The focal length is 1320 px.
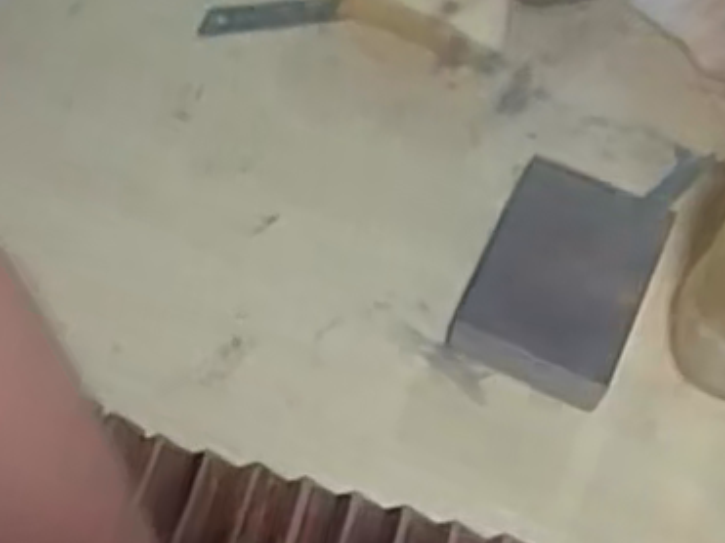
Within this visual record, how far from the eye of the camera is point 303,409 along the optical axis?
556 mm

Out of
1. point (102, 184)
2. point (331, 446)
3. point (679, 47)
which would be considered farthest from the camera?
point (679, 47)

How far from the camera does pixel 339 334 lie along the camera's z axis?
58.2 centimetres

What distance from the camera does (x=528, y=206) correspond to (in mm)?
591

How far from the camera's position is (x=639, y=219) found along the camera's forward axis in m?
0.597

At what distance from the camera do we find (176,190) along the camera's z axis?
61.0 cm

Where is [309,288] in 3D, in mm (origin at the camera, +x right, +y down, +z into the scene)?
(-24, 8, 593)

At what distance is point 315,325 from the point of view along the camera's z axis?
583 mm

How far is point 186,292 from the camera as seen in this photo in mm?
578

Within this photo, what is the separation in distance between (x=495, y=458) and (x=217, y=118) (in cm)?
21.4

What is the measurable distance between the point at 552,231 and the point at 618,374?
6.9 cm

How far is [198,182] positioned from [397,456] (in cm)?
16.5

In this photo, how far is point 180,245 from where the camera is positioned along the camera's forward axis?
59.3 cm

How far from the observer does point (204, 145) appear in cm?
62.6

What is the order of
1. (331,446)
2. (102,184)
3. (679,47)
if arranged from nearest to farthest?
(331,446)
(102,184)
(679,47)

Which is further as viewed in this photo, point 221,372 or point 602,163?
point 602,163

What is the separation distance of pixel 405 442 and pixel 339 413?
0.031 metres

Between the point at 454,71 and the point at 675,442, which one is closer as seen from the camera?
the point at 675,442

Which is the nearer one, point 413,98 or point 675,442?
point 675,442

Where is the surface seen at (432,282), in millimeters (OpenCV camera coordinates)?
(32, 5, 603)

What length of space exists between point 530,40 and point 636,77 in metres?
0.055

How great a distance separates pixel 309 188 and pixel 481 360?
122 millimetres

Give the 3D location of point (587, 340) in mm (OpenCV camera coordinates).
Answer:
(93, 29, 554)
